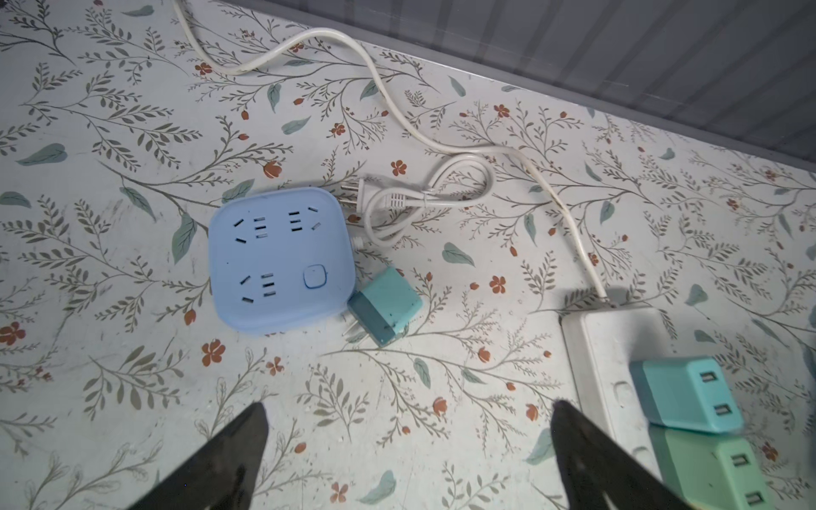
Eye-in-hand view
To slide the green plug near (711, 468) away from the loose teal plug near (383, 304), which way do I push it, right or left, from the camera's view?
right
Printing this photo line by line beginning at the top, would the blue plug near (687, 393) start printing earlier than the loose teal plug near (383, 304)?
no
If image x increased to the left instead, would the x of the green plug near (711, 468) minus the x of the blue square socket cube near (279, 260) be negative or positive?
negative
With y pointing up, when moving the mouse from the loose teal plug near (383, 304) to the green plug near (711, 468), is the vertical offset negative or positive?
negative
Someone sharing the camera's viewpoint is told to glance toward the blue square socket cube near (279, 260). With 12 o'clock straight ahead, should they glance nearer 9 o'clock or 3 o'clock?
9 o'clock
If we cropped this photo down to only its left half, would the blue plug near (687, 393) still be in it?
no
